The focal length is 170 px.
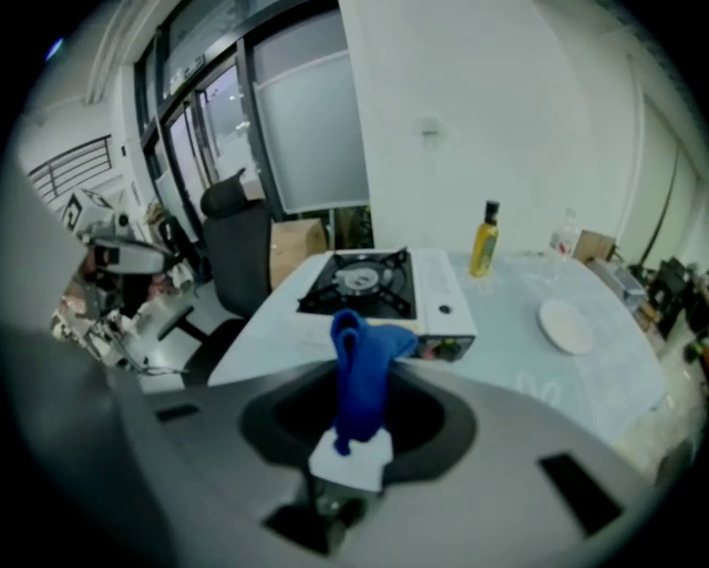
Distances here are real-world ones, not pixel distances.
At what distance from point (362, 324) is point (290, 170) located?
1659 mm

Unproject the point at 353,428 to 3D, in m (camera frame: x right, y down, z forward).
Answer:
(-0.002, 0.093, 0.083)

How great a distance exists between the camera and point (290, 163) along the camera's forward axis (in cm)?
123.6

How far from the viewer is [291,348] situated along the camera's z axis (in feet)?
1.042

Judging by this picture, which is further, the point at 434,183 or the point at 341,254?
the point at 434,183

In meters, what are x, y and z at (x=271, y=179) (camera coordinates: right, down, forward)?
(-0.788, -0.920, 1.293)

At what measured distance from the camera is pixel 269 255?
2.001 feet

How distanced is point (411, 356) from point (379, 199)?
950mm

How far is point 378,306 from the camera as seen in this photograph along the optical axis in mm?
274

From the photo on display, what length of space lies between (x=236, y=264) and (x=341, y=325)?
78.4 cm

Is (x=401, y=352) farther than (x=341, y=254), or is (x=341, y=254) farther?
(x=341, y=254)

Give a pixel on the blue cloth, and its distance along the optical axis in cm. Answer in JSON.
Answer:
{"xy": [360, 373], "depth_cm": 8.9}

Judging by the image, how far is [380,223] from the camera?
41.87 inches

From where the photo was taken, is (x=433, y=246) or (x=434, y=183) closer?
(x=434, y=183)

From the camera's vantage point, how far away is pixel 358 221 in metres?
2.298

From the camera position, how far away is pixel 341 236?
6.094ft

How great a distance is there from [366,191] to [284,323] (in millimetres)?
1235

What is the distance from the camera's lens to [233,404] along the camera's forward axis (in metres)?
0.046
